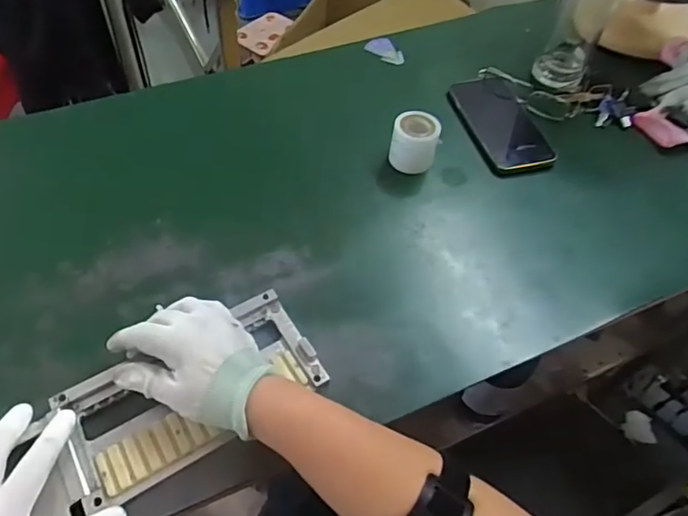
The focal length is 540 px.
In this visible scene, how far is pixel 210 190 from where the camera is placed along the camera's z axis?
69.4 cm

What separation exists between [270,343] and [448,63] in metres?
0.50

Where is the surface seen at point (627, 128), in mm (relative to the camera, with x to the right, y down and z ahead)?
(347, -161, 685)

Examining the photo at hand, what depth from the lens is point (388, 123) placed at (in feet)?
2.12

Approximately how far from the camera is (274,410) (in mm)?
392

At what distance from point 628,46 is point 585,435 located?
0.88 meters

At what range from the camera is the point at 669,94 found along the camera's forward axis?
700 millimetres

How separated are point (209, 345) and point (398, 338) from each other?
18.3 centimetres

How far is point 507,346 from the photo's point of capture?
1.654 feet

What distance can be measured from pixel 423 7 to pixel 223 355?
1283 millimetres

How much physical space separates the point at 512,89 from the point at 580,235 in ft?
0.73

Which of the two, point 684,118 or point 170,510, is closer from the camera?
point 170,510

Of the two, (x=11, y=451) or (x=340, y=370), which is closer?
(x=11, y=451)

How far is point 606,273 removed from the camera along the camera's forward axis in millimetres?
552

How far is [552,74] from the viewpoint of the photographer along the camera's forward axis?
73.3 centimetres

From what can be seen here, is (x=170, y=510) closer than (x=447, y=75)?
Yes

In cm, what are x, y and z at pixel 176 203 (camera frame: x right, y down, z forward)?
(-21.8, -7.1, 68.6)

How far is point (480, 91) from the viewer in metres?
0.70

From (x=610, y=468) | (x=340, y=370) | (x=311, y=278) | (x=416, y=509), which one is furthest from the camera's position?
(x=610, y=468)

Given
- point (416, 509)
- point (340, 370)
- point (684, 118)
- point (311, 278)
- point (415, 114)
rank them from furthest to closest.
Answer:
point (684, 118) → point (415, 114) → point (311, 278) → point (340, 370) → point (416, 509)

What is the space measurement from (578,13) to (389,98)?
0.28m

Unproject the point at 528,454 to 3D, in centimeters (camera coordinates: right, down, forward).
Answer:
(37.5, 40.0, 117.5)

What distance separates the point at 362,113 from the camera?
2.169 ft
